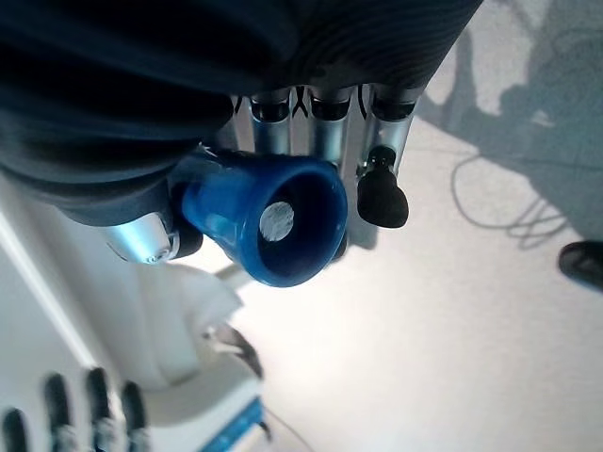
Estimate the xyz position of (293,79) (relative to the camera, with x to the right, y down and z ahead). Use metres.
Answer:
(0.001, -0.032, 0.059)

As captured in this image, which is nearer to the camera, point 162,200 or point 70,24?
point 70,24

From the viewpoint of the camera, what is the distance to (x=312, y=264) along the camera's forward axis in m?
0.084

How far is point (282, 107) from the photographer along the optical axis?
0.348ft

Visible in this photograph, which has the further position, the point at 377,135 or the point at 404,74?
the point at 377,135

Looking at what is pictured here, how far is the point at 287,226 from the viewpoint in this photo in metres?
0.081

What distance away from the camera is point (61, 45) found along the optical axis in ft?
0.106

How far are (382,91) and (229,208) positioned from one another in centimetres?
8.2

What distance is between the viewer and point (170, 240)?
0.085 metres

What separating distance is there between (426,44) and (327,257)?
0.055m

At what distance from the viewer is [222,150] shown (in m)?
0.078

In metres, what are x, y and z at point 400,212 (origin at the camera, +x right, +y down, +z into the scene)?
(0.044, -0.011, 0.115)

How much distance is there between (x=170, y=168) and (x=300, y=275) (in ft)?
0.150

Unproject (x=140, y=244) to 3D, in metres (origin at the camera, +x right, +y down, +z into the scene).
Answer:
(-0.039, 0.001, 0.079)

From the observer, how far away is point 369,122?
0.129 m

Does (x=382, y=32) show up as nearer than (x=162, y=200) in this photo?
Yes

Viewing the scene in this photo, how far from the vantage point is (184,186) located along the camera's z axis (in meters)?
0.078

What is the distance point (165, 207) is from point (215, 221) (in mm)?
16

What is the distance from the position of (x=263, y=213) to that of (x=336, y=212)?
0.069ft

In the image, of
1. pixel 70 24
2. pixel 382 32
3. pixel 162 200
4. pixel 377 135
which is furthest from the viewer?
pixel 377 135

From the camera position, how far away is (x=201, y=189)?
0.074 meters

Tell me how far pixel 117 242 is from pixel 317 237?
5.3 centimetres

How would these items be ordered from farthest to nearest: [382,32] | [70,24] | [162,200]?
[162,200]
[382,32]
[70,24]
